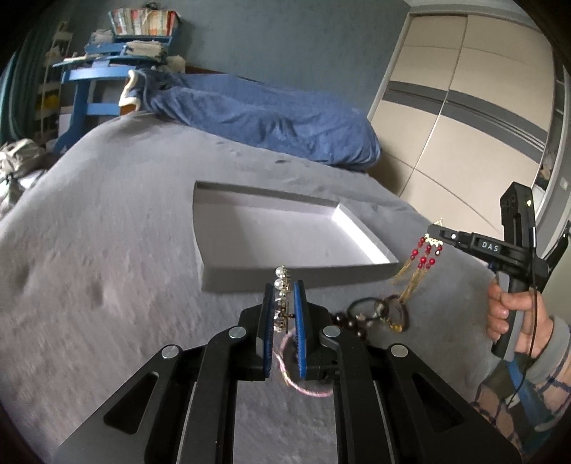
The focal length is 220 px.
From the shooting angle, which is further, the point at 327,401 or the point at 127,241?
the point at 127,241

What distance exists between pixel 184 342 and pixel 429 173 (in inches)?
67.55

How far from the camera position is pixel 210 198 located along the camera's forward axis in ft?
1.10

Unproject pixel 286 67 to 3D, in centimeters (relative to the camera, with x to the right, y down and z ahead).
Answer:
(0.4, -139.8, 143.5)

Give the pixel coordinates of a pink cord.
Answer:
(296,378)

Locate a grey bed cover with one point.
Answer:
[107, 250]

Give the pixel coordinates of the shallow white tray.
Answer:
[364,239]

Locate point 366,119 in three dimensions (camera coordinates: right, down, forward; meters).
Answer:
(0.494, -0.708, 1.141)

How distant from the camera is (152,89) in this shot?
2.315 ft

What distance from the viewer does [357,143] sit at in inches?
41.17

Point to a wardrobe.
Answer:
(464, 107)

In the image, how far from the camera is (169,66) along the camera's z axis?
1.06m

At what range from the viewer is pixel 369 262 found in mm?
357

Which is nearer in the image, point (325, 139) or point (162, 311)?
point (162, 311)

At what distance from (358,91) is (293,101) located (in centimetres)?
109.1

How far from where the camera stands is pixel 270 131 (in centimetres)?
97.4

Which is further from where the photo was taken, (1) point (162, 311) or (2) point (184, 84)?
(2) point (184, 84)

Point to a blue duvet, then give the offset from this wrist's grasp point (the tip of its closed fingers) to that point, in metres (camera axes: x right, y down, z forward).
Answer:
[268, 114], offset (-0.085, -0.628, 0.832)

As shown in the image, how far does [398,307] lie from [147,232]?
355mm

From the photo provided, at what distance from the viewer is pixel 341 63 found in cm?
149.7

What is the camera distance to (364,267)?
273 millimetres

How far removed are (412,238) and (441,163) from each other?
3.685ft
